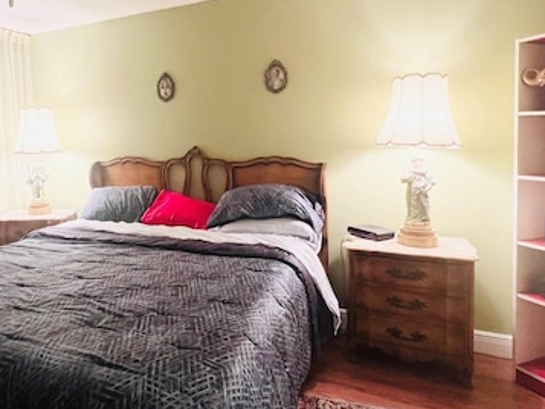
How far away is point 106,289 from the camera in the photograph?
1654 mm

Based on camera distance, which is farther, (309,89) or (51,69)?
(51,69)

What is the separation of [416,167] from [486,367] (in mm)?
1167

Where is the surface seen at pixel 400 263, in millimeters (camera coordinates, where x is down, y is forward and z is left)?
(291, 2408, -649)

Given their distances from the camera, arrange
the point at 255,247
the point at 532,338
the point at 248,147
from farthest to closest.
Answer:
the point at 248,147 > the point at 532,338 > the point at 255,247

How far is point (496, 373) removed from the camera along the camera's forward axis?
2.61 m

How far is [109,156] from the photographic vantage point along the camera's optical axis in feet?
11.0

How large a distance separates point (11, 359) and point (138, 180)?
7.33 feet

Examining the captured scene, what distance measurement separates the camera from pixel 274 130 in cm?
297

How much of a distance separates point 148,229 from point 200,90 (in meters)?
1.19

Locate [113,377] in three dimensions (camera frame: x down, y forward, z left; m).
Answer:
(0.46, 1.09, 0.43)

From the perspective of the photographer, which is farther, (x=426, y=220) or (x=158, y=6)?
(x=158, y=6)

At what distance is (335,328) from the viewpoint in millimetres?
2333

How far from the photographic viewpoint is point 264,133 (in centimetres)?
300

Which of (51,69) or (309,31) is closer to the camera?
(309,31)

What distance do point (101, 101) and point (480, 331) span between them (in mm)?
3191

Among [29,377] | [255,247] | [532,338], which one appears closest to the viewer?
[29,377]

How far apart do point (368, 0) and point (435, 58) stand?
555 millimetres

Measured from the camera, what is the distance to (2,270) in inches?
71.3

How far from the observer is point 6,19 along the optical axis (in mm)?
2907

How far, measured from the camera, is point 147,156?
10.7 ft

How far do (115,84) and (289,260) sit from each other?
225 centimetres

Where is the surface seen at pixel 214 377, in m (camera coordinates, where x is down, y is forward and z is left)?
(0.45, 1.13, 0.17)
